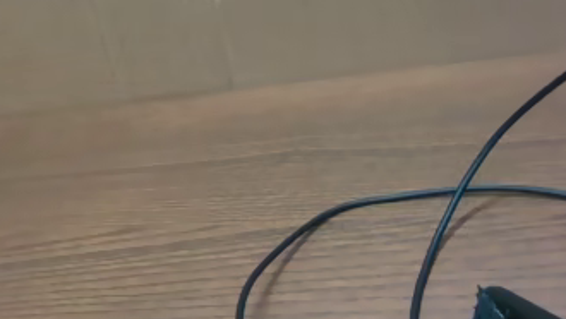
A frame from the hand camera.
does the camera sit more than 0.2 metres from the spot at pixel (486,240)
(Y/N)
Y
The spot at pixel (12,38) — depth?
0.643 metres
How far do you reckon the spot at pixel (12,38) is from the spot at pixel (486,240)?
0.568 metres
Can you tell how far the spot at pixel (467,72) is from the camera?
0.595 metres
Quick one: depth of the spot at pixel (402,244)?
0.390 metres
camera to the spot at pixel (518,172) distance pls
0.437 metres
